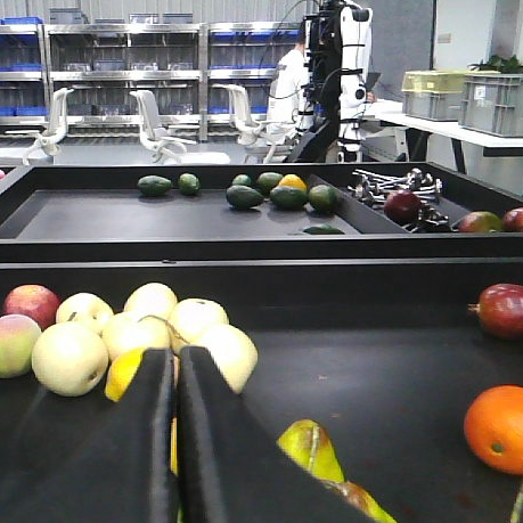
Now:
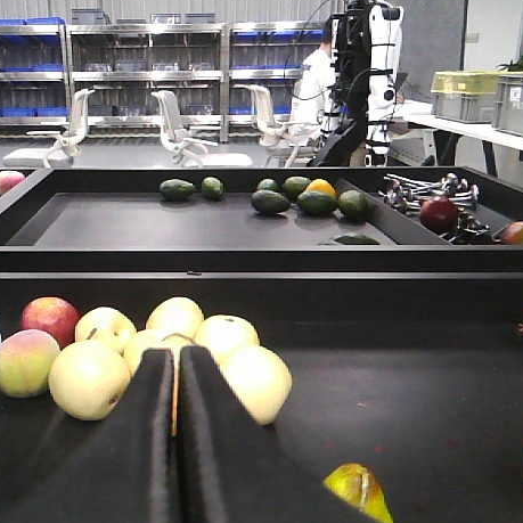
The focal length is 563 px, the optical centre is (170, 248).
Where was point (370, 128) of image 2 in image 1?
[342, 126]
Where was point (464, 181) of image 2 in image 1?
[428, 176]
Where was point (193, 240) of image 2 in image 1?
[169, 232]
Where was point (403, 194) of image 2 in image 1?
[370, 188]
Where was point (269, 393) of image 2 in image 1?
[236, 367]
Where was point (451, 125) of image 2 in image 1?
[421, 123]
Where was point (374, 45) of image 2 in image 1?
[345, 45]
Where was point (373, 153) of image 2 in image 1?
[345, 150]
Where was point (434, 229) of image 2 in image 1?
[397, 220]
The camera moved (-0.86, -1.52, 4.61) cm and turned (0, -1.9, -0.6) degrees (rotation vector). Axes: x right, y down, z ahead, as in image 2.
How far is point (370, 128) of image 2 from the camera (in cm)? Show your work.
Same point in image 1: (342, 126)
Lens distortion: small
Without the rotation = (342, 126) rotated by (0, 1.9, 0.6) degrees = (364, 127)
Shift in x = 364 - 370 = -6 px, too small to triangulate
Depth ≈ 235.2 cm
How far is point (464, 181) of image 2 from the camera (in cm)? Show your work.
Same point in image 1: (428, 176)
Lens distortion: small
Without the rotation = (428, 176) rotated by (0, 1.9, 0.6) degrees = (452, 178)
Shift in x = 452 - 464 = -12 px
Pixels from centre = 452 - 170 = 282 px
Depth = (focal length * move right - pixels from centre * move ahead) / shift = (563 * (-0.86) - 282 * 4.61) / (-12) = (-484.18 - 1300.02) / (-12) = -1784.2 / (-12) = 148.7 cm
